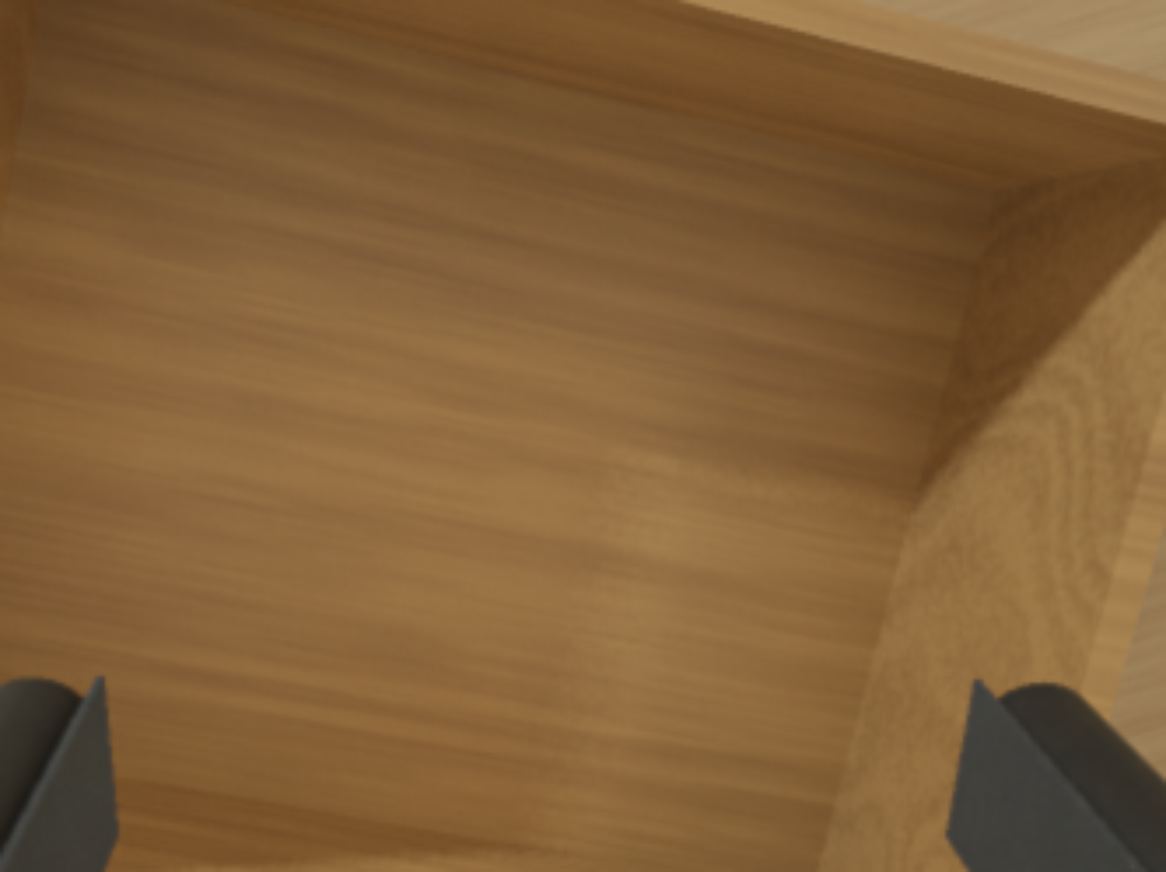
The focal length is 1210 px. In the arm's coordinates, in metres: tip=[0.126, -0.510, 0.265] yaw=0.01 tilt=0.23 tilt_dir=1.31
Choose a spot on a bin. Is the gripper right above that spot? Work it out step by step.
Bin: at (460, 446)
Where the gripper would land: (423, 487)
Error right in the image ≈ 0.009 m
Error up in the image ≈ 0.011 m
Image right, in the arm's axes = (cos(yaw), sin(yaw)) = (cos(0.01), sin(0.01)) = (1.000, 0.010)
Image up, in the arm's axes = (-sin(yaw), cos(yaw)) = (-0.010, 1.000)
Move = error right × image right + error up × image up = 0.009 × (1.000, 0.010) + 0.011 × (-0.010, 1.000) = (0.009, 0.011) m
Goal = tip + move = (0.126, -0.510) + (0.009, 0.011) = (0.135, -0.499) m
Length of the move = √(0.009² + 0.011²) = 0.014 m
Lined up (within 0.02 m)? 0.014 < 0.02, so yes
